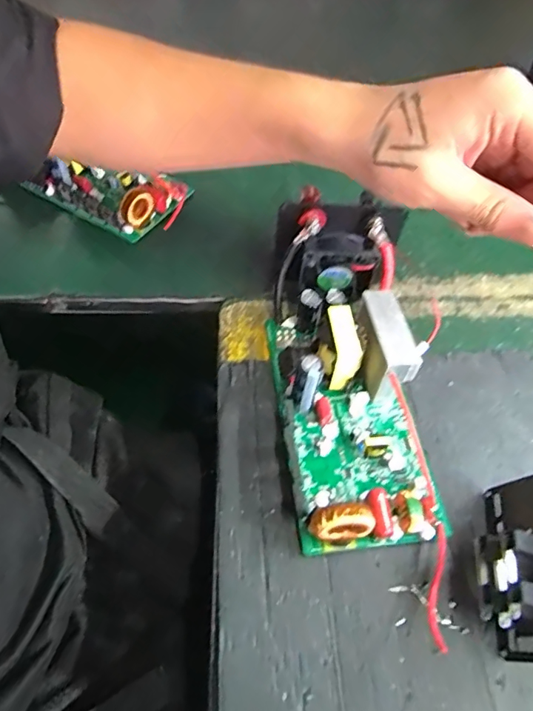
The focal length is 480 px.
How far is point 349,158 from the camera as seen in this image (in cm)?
26.1

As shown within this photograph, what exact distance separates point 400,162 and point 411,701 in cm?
28.5

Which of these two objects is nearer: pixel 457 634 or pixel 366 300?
pixel 457 634

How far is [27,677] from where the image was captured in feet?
0.992

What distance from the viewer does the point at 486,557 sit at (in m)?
0.262

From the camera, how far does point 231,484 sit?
32.2 centimetres

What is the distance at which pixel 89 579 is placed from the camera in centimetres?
36.3

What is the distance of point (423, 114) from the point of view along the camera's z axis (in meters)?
0.227

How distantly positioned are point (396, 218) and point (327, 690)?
309mm

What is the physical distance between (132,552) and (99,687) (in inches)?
3.47

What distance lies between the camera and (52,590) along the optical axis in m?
0.335

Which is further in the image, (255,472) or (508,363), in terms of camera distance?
(508,363)

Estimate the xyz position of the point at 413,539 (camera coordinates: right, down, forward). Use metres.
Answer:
(0.092, 0.115, 0.298)

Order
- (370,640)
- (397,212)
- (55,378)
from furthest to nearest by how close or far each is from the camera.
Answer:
1. (55,378)
2. (397,212)
3. (370,640)

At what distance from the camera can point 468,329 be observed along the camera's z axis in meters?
0.403

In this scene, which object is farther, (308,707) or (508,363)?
(508,363)

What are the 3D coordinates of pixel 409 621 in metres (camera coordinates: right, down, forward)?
(0.084, 0.156, 0.280)

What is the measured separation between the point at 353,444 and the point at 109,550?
0.211 m

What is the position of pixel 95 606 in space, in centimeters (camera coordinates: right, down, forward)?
(-12.8, 18.7, 35.5)

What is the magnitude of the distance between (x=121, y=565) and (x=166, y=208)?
0.329 meters

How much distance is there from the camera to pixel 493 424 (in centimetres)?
35.0

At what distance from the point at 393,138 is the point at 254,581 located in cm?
25.9

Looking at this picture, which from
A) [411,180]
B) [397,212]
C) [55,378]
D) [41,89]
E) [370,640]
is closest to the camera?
[411,180]
